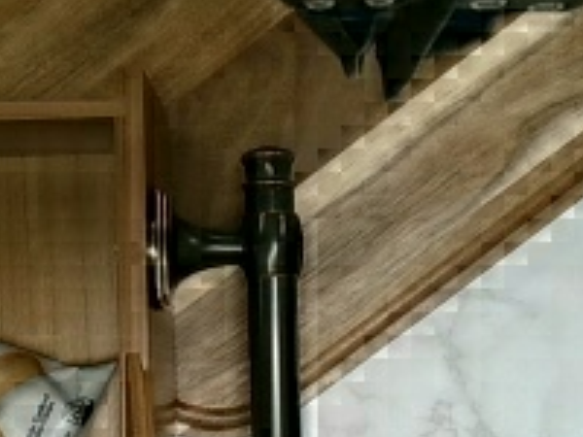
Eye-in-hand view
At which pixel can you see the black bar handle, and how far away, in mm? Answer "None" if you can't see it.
(272, 374), 388 mm
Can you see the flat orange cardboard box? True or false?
false
